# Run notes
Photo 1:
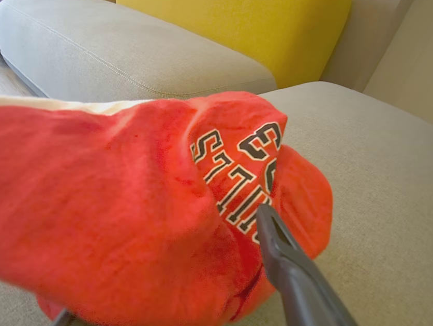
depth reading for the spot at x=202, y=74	57 cm
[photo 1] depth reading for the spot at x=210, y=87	57 cm
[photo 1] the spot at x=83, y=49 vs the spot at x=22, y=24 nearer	the spot at x=83, y=49
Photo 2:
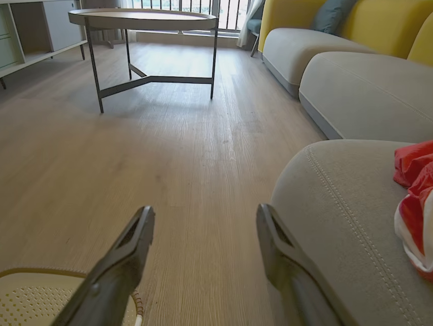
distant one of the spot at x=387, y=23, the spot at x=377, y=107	the spot at x=387, y=23
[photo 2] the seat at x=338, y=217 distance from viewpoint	34 cm
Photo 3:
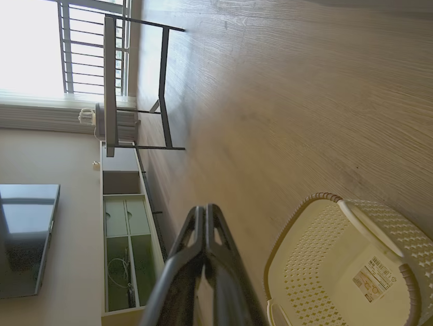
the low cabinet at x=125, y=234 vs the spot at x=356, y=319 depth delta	117 cm
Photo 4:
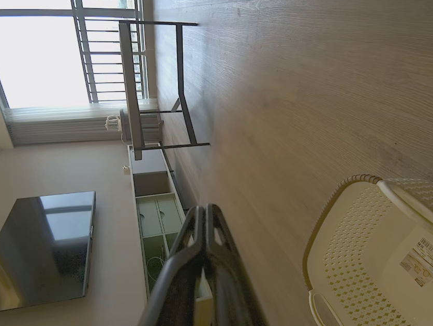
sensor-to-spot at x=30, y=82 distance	340 cm
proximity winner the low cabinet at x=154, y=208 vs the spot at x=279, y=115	the spot at x=279, y=115
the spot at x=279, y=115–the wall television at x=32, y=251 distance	205 cm
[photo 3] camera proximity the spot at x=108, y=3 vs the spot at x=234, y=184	the spot at x=234, y=184
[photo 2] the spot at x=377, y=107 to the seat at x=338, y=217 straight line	71 cm
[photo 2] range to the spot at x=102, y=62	235 cm
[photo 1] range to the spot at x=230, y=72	62 cm
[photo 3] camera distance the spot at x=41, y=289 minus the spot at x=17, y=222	-30 cm
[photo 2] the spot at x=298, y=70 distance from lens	168 cm
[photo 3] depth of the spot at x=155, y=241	168 cm
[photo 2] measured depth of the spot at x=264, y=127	136 cm
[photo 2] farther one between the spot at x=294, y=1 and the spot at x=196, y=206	the spot at x=294, y=1
